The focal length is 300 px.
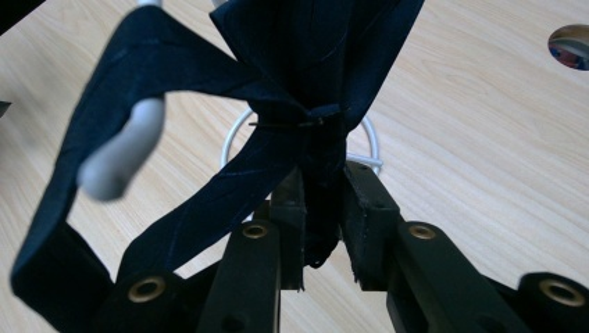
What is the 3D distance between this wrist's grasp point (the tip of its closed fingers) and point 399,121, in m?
0.172

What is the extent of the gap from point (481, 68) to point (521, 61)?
0.032 m

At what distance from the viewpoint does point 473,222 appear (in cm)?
21.9

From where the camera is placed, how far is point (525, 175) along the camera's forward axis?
0.224 meters

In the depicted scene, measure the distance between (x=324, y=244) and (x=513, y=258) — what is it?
177 mm

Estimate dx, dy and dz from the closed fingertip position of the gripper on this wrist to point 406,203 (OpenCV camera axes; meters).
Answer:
(0.077, 0.022, 0.119)

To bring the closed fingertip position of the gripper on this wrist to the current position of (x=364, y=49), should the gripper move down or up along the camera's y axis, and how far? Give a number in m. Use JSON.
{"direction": "up", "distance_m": 0.037}

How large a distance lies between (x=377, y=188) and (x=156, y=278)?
5.9 cm

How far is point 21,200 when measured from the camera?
298 mm

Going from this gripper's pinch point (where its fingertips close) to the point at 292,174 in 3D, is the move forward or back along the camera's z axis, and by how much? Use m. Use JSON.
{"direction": "back", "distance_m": 0.020}

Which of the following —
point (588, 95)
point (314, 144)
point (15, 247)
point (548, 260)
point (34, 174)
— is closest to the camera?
point (314, 144)

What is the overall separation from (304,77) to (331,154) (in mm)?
25

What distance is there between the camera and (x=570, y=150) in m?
0.225

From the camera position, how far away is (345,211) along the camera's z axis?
9.2 centimetres

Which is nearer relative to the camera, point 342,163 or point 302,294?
point 342,163

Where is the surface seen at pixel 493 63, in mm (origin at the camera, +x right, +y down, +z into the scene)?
(174, -90, 260)

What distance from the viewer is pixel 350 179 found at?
0.089 meters

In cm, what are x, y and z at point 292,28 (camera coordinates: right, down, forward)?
(0.0, -3.3, 7.2)

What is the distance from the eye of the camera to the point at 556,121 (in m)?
0.234

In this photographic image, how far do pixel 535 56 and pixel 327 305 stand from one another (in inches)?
10.63

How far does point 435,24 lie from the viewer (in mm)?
285

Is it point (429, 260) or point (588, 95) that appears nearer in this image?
point (429, 260)

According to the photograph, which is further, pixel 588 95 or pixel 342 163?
pixel 588 95

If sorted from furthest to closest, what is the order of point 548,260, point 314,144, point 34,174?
point 34,174 > point 548,260 > point 314,144

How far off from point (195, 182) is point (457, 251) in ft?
0.782

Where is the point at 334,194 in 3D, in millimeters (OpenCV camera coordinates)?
(13, 9, 98)

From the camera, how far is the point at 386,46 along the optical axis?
79mm
